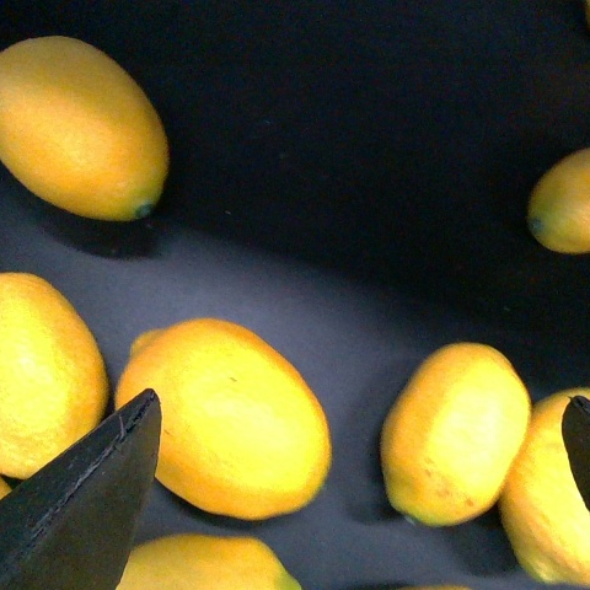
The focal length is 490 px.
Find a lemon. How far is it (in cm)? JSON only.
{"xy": [16, 371], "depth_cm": 16.5}
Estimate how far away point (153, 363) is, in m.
0.173
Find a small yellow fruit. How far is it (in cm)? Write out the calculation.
Pixel: (452, 433)
Edges: (414, 519), (491, 347)
Size in pixels = √((491 - 414)² + (519 - 347)²) = 188 px
Actual size ≈ 7.8 cm
Distance = focal length × actual size / size in pixels = 490 × 7.8 / 188 = 20.3 cm
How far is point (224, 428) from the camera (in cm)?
16.4
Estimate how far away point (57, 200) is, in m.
0.205
